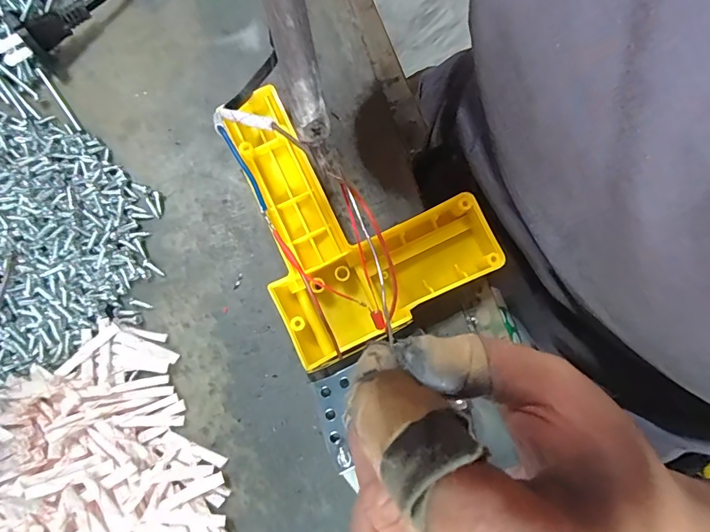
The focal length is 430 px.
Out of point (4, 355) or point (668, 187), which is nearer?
point (668, 187)

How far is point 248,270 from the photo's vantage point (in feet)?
0.831

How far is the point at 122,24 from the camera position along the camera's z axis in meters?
0.299

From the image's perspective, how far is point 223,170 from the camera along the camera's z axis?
267mm

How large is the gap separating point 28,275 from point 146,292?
0.196 ft

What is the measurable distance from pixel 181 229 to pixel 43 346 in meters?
0.096

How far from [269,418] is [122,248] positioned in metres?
0.131

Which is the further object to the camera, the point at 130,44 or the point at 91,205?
the point at 130,44

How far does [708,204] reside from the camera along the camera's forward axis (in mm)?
158

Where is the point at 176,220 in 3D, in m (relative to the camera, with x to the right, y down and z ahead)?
(-0.109, -0.028, 0.263)

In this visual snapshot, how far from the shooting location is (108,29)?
298mm

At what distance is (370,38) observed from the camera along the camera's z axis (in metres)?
0.282

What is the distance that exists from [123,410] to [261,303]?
0.090 meters

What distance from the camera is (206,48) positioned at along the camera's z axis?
11.37 inches

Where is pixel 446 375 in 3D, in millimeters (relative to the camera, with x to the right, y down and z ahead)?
(27, 33, 128)

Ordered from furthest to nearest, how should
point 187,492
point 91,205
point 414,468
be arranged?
point 91,205 → point 187,492 → point 414,468

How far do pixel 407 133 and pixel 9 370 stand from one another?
0.855 feet

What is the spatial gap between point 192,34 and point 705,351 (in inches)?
13.35

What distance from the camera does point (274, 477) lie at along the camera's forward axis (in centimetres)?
22.8

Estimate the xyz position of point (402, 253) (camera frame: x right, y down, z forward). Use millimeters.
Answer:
(26, -7, 239)

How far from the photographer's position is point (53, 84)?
0.953ft

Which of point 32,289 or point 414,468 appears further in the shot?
point 32,289

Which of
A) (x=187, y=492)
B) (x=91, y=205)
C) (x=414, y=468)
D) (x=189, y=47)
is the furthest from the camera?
(x=189, y=47)
